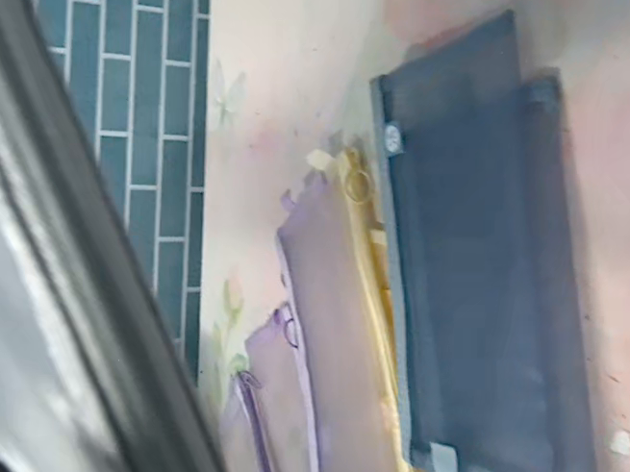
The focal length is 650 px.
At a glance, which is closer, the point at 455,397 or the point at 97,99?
the point at 455,397

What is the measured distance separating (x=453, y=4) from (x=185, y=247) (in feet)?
1.728

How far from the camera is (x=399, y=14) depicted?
452 millimetres

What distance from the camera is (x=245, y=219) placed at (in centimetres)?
68.4

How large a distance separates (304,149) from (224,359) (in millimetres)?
274

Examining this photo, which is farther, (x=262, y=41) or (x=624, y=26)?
(x=262, y=41)

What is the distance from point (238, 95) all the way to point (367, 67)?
24.6 centimetres

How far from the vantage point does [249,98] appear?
0.668 meters

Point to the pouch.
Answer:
(45,260)

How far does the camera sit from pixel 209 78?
0.775 meters

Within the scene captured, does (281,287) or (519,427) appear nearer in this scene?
(519,427)

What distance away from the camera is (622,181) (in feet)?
1.039

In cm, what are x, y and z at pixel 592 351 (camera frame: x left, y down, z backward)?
(-12.6, 4.8, -33.6)

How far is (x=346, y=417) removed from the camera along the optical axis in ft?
1.615

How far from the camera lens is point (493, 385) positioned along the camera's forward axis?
1.199 ft

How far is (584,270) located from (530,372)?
0.184 feet

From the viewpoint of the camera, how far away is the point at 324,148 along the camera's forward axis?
544 millimetres

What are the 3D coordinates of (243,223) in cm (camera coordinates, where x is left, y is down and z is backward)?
(7.9, -1.4, -69.1)
